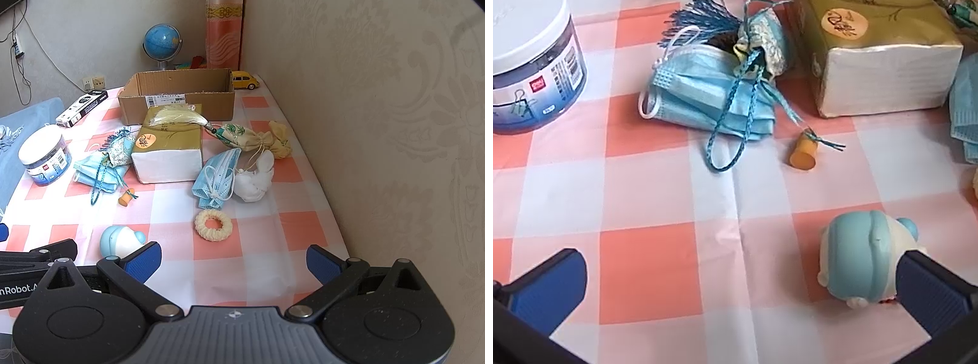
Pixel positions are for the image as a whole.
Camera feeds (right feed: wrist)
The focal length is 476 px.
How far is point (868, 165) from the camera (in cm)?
29.2
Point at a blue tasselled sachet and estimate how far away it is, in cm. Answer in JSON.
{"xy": [764, 38], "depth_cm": 29.3}
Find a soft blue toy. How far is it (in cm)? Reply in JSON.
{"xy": [866, 262], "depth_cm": 20.6}
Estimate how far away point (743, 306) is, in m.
0.232
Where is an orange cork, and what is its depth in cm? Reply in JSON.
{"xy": [803, 153], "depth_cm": 28.3}
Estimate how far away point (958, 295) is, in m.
0.097
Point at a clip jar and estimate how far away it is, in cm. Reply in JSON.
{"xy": [512, 57], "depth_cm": 27.0}
